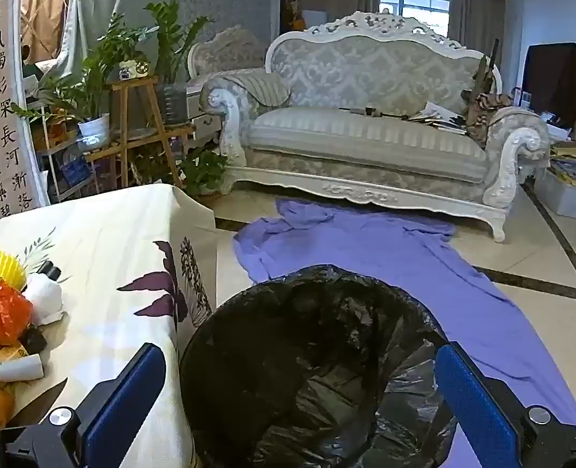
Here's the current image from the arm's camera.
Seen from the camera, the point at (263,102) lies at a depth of 180 cm.
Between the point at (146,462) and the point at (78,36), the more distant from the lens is the point at (78,36).
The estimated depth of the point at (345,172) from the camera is 165 cm.
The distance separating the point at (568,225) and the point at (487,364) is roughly 168 cm.
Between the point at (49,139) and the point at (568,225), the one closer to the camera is the point at (49,139).
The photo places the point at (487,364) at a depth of 85 cm.
